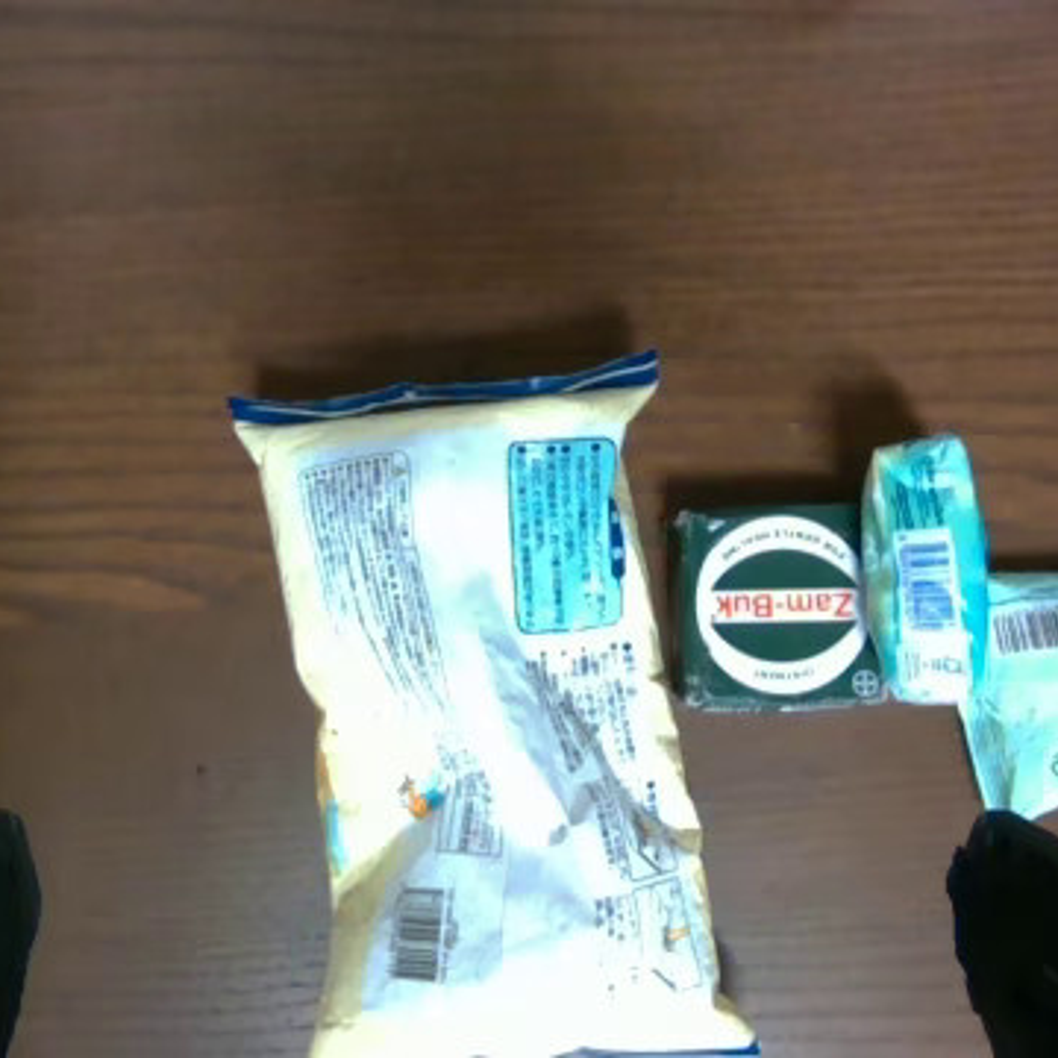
I'm about to grab the green Zam-Buk box. How wide is it? A rough figure will do. Answer in a sentence. -> I'd put it at 6 centimetres.
Please report the distance between the lens and the green Zam-Buk box. A rough figure will do. Tell me briefly. -> About 30 centimetres.
